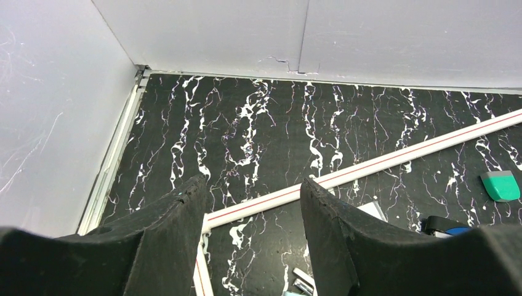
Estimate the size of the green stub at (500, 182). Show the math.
Actual span ≈ 5.2 cm
Edge pixels: (496, 171), (507, 201)
Span in pixels = sqrt((507 - 496)^2 + (201 - 171)^2) = 32 px
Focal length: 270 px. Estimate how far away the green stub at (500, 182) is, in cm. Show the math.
Distance from the camera = focal length * actual span / span in pixels = 270 * 5.2 / 32 = 43.9 cm
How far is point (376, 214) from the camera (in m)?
0.467
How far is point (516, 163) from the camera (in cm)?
49.7
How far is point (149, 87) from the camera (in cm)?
61.2
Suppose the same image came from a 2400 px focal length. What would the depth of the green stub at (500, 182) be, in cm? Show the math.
Distance from the camera = focal length * actual span / span in pixels = 2400 * 5.2 / 32 = 390.0 cm
